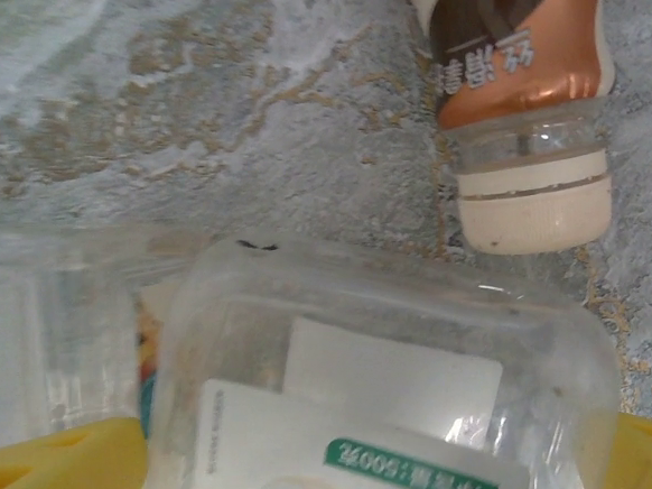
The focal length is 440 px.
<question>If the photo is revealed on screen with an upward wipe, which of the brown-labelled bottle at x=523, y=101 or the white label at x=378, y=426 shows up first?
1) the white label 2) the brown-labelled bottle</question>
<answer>1</answer>
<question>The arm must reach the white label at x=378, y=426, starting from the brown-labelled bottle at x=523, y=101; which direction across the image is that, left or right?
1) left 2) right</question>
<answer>1</answer>
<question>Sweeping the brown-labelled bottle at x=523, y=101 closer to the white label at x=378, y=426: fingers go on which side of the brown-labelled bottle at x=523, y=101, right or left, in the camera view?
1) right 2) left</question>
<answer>1</answer>
